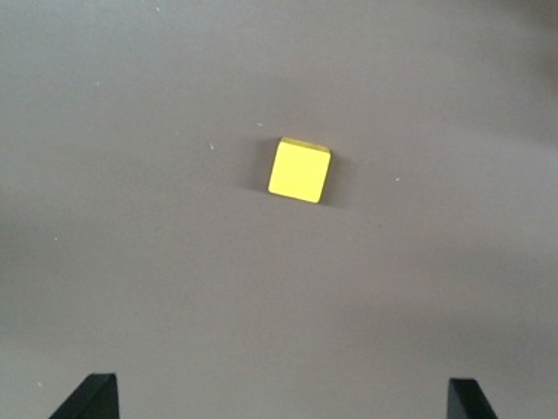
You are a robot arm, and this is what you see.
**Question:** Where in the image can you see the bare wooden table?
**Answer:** no bare wooden table in this image

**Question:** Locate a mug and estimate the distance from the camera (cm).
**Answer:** not in view

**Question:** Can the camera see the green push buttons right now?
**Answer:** no

